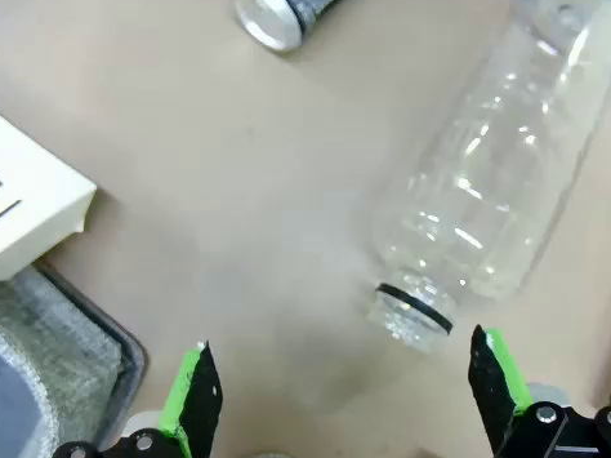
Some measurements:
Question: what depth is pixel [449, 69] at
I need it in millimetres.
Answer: 274

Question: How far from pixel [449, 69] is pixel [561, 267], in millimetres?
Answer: 143

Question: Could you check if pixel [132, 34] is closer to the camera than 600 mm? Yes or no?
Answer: Yes

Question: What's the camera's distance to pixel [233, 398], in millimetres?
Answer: 240

